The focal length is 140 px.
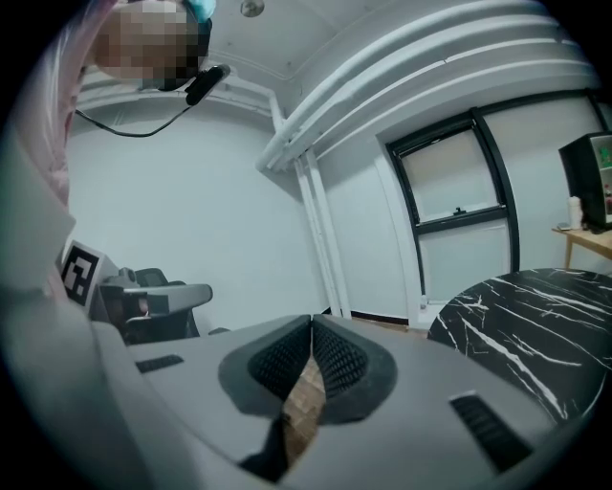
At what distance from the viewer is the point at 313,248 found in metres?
1.834

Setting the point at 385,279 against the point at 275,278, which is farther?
the point at 275,278

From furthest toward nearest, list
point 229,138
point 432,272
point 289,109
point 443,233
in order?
1. point 289,109
2. point 229,138
3. point 432,272
4. point 443,233

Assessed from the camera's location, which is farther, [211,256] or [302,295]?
[302,295]

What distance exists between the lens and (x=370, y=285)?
1357 millimetres

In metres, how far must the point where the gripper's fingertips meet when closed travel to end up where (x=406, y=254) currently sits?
1.241

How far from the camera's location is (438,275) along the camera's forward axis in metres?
1.104

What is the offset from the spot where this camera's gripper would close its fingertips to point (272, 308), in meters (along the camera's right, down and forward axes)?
(-0.390, 0.622, 1.227)

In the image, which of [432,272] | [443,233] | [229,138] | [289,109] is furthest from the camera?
[289,109]

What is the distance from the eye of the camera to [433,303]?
1.142 meters

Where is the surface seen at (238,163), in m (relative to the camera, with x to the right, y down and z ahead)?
(-0.781, -0.835, 1.325)

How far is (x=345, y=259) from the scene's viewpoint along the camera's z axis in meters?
1.509

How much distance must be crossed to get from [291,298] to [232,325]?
0.651m

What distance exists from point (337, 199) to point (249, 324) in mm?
1495

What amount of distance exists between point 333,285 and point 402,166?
138.7 centimetres

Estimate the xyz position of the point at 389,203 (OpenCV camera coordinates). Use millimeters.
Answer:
(646, -315, 1086)

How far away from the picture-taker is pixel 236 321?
3.561ft

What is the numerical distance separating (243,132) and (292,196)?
3.323 ft

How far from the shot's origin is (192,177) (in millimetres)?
1008

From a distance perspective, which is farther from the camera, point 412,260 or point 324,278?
point 324,278

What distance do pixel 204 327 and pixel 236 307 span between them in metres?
0.324

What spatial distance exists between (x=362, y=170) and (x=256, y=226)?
3.749 ft

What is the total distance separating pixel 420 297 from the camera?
1106 mm

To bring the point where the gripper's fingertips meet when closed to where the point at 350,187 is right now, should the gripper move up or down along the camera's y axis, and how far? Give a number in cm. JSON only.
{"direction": "up", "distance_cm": 57.7}

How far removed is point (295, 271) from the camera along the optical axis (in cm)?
160.0

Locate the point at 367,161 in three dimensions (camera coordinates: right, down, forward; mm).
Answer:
(496, -711, 1130)

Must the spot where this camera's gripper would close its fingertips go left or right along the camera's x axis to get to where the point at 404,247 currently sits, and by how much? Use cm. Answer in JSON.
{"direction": "right", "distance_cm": 77.6}
